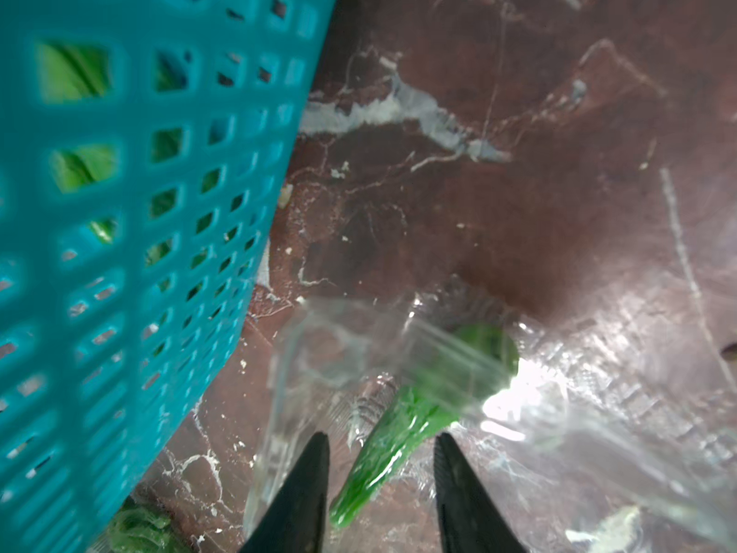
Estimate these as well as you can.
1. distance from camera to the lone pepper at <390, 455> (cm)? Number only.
11.7
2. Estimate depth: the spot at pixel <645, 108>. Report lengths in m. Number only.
0.068
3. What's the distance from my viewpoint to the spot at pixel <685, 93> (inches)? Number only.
2.5
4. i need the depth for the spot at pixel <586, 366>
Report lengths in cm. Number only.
9.5
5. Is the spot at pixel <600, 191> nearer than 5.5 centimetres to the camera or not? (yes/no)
No.
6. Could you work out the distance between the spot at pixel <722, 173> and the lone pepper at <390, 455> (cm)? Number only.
12.1
